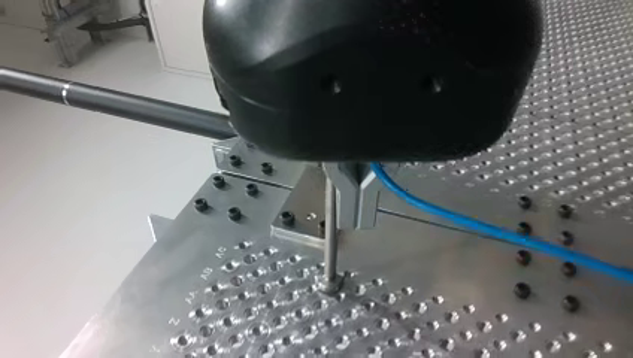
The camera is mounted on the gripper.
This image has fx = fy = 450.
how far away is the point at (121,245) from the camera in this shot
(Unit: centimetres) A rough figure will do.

roughly 125 cm

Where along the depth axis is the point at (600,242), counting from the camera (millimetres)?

roughly 338 mm

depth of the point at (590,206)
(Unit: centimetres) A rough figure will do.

roughly 37 cm

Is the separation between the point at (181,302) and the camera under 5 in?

no

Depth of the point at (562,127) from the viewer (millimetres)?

roughly 449 mm

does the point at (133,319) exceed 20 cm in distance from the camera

yes

